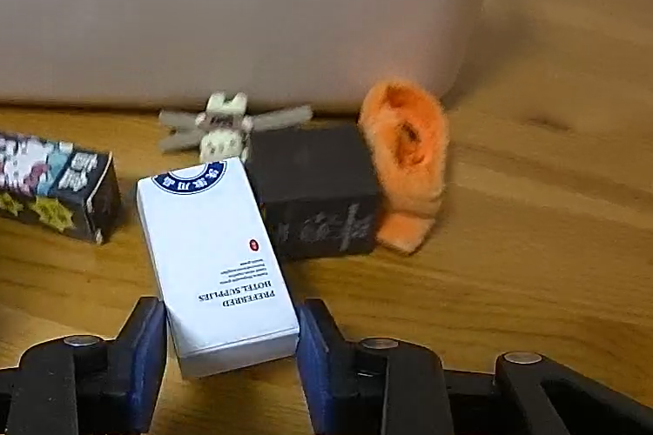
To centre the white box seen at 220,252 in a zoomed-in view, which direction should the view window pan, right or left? left
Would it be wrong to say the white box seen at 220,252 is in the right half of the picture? yes
